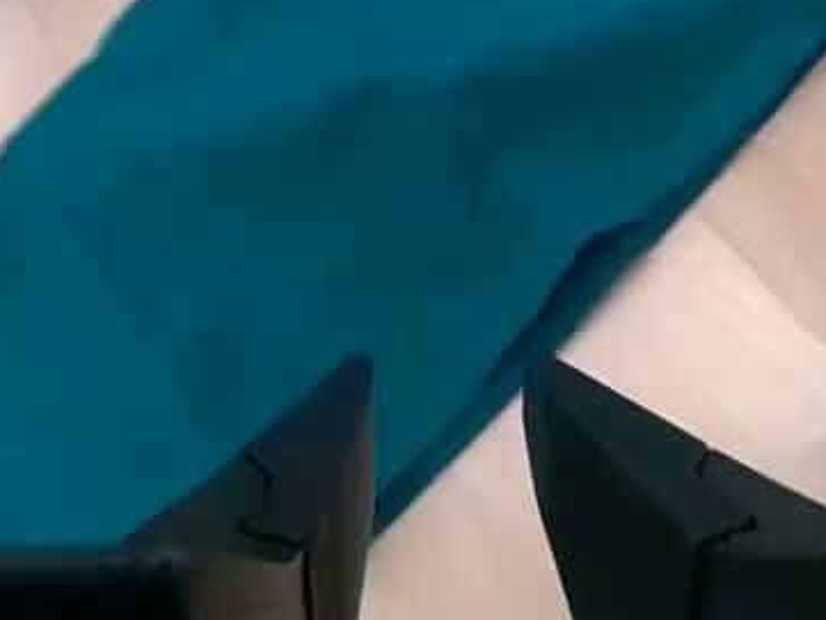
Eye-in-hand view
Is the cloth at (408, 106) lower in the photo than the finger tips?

no

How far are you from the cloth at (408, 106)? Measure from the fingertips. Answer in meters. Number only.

0.14

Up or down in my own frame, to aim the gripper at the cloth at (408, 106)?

up

